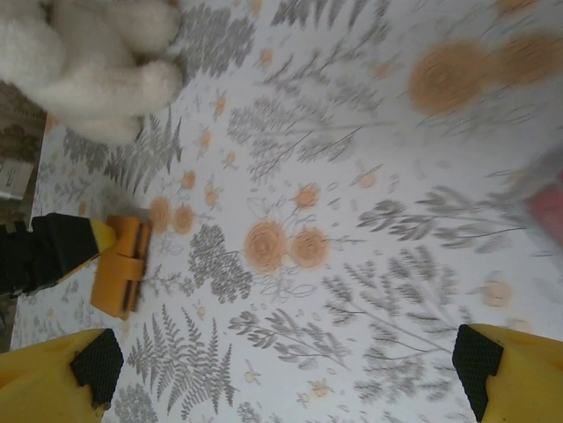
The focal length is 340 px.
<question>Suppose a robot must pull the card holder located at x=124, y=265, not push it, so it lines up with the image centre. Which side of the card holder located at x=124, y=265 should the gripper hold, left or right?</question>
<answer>Right</answer>
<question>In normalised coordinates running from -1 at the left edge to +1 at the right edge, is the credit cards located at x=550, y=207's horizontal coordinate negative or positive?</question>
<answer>Positive</answer>
